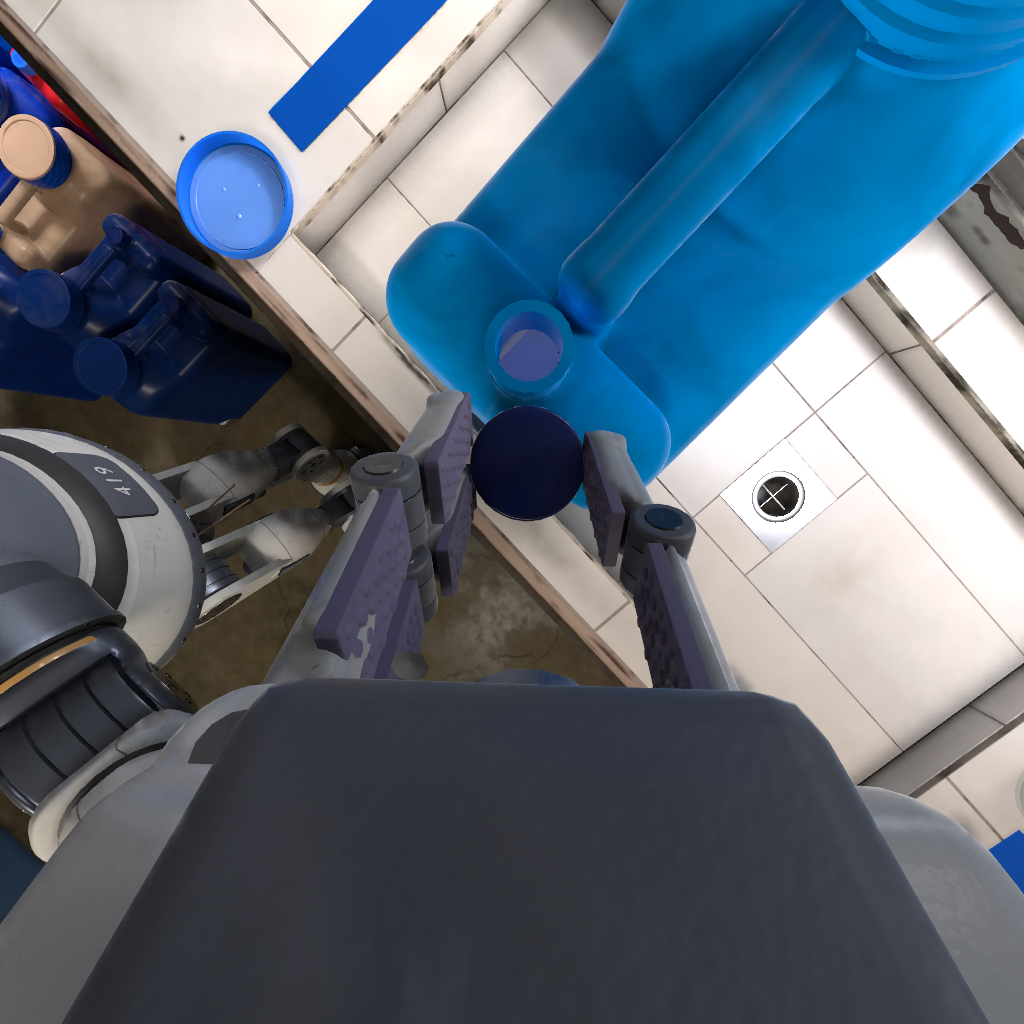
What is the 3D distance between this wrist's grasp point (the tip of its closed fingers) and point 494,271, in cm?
10.2

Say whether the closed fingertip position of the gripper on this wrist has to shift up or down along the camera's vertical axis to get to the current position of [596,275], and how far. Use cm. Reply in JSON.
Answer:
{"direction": "up", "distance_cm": 7.7}

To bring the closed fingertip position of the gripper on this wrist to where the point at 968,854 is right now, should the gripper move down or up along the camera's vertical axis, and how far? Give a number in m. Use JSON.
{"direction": "down", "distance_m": 0.037}

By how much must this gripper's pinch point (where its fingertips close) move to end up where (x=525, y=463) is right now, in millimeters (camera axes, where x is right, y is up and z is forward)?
(0, 6, 8)

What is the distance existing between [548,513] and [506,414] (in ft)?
0.117

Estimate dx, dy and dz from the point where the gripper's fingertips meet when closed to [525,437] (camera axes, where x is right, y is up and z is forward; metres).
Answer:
(0.000, 0.015, 0.007)

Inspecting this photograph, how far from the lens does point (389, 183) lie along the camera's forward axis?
0.498 metres

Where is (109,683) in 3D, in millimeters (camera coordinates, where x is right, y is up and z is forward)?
(-304, -129, 319)

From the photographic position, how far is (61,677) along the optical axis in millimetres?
319

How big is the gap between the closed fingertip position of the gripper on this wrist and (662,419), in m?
0.090

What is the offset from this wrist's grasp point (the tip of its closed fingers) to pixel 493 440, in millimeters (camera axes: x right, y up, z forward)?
(-11, 14, 7)

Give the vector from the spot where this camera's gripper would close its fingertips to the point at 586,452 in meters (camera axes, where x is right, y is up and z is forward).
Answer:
(0.019, 0.010, 0.005)

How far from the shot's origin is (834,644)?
1.770 ft

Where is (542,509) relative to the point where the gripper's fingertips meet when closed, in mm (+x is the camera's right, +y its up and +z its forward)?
(6, -9, 10)

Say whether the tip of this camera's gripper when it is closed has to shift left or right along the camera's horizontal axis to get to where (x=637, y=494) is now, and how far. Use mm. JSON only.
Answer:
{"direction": "right", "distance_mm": 28}

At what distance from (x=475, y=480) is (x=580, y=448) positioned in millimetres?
36

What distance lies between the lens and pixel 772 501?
0.567m

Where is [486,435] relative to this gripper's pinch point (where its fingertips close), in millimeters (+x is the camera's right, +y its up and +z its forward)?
(-13, 15, 7)

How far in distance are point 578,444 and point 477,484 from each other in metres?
0.036

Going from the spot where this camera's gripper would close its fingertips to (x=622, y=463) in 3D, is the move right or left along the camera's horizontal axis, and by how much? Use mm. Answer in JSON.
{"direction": "right", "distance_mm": 27}
